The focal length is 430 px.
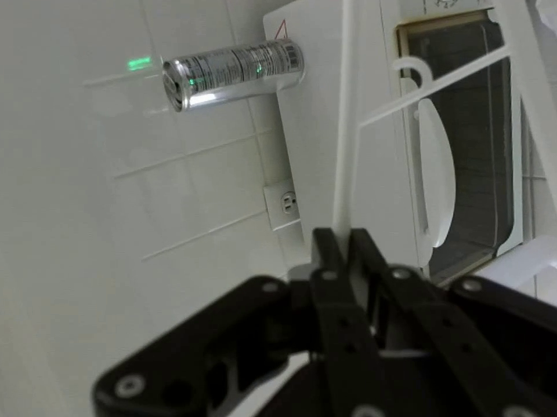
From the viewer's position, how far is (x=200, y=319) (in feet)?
0.344

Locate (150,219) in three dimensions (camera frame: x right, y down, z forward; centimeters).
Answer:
(-16.9, 1.4, 55.7)

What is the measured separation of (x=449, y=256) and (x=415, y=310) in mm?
439

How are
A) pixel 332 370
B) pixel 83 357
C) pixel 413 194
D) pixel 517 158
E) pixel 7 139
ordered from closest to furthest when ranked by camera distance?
pixel 332 370
pixel 413 194
pixel 7 139
pixel 517 158
pixel 83 357

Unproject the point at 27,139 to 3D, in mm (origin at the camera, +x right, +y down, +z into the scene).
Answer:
(-286, -79, 477)

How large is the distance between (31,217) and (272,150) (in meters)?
0.328

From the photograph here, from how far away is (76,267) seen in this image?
522mm

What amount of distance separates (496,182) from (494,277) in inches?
5.55

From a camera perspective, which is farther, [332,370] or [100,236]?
[100,236]

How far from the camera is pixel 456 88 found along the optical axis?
51.7 cm

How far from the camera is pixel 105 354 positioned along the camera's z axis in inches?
21.99

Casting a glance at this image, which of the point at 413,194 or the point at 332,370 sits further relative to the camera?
the point at 413,194

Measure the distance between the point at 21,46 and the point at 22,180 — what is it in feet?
0.486

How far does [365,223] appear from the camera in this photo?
50.7 cm

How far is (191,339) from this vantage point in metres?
0.098

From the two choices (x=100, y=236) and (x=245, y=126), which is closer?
(x=100, y=236)

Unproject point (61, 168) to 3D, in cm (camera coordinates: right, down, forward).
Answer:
(-25.7, -4.7, 49.8)

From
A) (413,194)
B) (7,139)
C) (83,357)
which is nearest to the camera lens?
(413,194)

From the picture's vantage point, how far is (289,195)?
2.121 ft

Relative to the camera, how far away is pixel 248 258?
2.092 ft

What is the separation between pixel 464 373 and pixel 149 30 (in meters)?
0.544

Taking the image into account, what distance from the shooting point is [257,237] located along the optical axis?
639 mm

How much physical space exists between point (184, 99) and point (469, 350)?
40.6 cm
